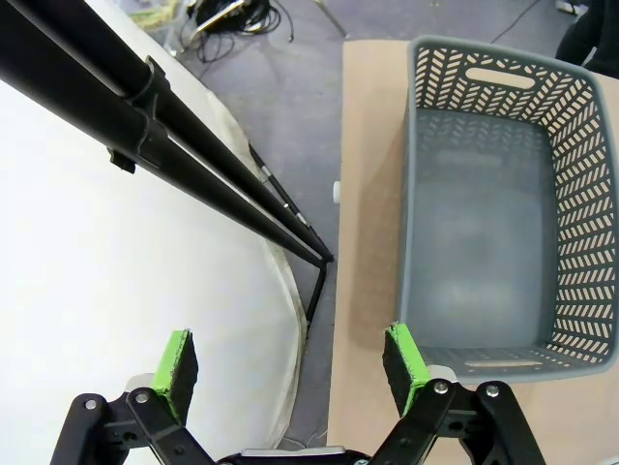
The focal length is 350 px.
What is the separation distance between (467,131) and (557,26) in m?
1.721

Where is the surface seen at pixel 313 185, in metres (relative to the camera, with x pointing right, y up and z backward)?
(0.042, 0.203, -1.324)

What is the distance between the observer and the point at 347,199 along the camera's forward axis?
15.65 inches

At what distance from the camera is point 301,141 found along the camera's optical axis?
1358 mm

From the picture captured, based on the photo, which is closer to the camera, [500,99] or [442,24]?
[500,99]

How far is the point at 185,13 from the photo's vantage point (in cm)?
146.2

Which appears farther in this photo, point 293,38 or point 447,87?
point 293,38

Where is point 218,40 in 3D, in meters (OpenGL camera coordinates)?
(-0.418, 0.978, -1.508)

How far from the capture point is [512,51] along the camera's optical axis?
0.890ft

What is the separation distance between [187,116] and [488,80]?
313 millimetres

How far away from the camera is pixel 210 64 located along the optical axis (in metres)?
1.491

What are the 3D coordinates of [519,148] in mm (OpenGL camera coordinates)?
(272, 113, -373)

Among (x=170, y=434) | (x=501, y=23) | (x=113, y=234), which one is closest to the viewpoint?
(x=170, y=434)

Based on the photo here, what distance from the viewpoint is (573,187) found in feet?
1.043

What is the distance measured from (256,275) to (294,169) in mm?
564

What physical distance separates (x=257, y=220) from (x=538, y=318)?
0.356m

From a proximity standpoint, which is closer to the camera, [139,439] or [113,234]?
[139,439]

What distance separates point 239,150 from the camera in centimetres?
133.4

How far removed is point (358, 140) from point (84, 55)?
1.064 ft

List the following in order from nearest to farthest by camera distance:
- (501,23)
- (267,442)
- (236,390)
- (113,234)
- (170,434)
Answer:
1. (170,434)
2. (113,234)
3. (236,390)
4. (267,442)
5. (501,23)

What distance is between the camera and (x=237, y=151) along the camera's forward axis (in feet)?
4.342

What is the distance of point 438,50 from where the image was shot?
0.294 metres

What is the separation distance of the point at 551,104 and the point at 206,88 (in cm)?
136.9
